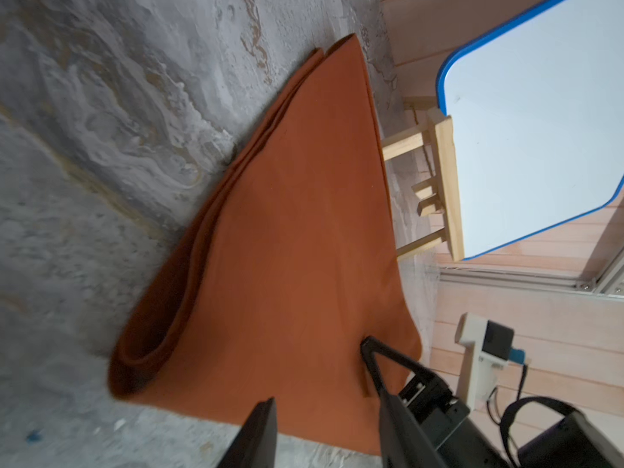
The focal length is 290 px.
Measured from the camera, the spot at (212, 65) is 14.4 cm away.
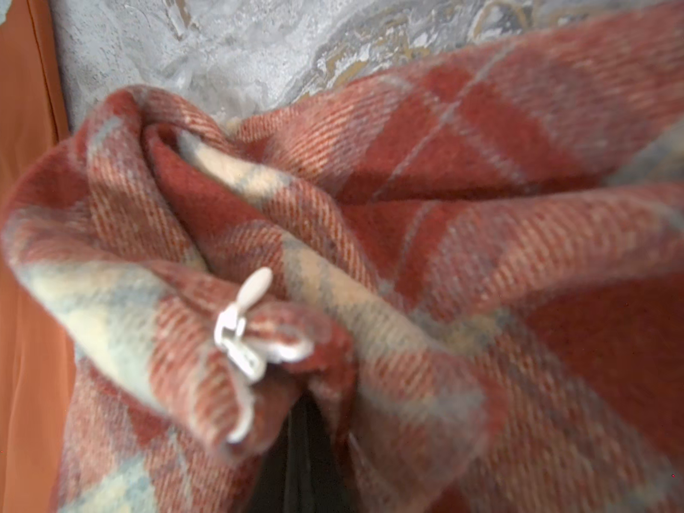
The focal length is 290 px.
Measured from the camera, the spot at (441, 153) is 9.4 cm away.
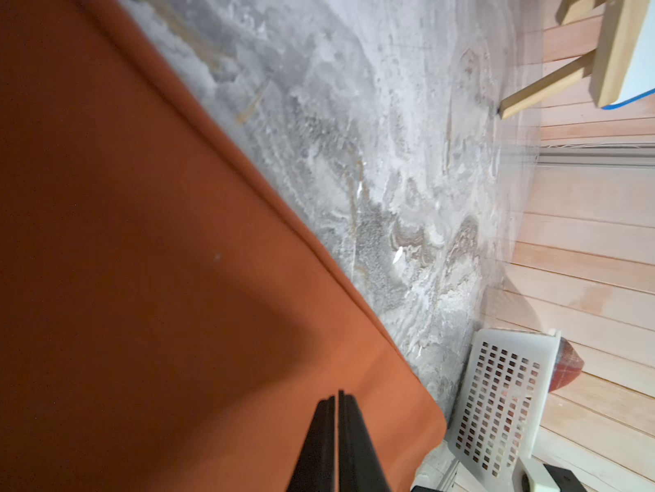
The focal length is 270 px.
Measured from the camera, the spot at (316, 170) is 10.4 cm away.
